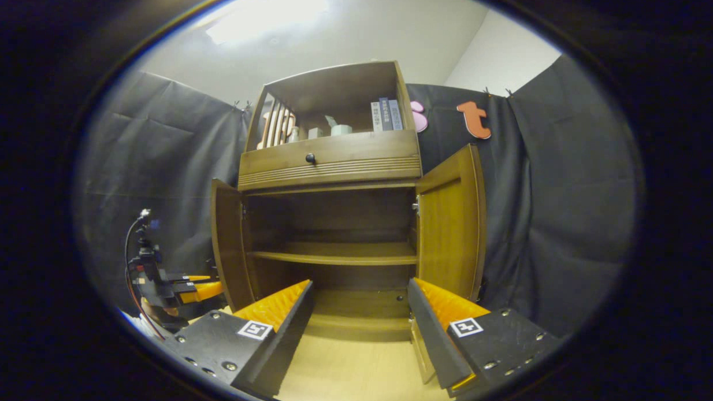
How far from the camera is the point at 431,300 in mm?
103

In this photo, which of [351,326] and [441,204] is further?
[351,326]

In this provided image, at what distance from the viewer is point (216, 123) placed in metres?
0.614

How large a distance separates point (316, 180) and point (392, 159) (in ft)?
0.614

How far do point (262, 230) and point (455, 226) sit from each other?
562 millimetres

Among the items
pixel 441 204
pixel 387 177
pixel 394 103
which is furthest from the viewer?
pixel 394 103

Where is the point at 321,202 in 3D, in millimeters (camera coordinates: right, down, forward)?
(-153, 10, 801)

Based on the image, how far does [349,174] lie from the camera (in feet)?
1.391

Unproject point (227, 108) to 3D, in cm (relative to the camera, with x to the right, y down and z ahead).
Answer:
(-66.9, -54.9, 67.1)

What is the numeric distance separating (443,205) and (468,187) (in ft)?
0.304

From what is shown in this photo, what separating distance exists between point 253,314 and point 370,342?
1.943 ft

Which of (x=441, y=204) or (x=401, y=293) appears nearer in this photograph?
(x=441, y=204)

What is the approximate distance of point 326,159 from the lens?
0.428 metres

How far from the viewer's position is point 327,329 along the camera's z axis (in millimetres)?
514

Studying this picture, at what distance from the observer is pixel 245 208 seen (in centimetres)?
46.1

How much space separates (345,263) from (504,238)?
0.845 m

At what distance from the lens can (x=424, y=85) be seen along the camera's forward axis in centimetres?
83.6

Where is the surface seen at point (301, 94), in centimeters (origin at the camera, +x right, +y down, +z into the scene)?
(-23.2, -50.8, 63.7)

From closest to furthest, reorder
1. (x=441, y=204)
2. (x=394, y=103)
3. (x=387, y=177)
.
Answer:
1. (x=441, y=204)
2. (x=387, y=177)
3. (x=394, y=103)

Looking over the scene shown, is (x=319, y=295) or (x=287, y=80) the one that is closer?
(x=287, y=80)

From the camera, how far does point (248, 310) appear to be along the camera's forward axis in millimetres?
80

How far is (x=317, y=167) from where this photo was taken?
429 millimetres

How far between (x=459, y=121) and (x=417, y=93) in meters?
0.292
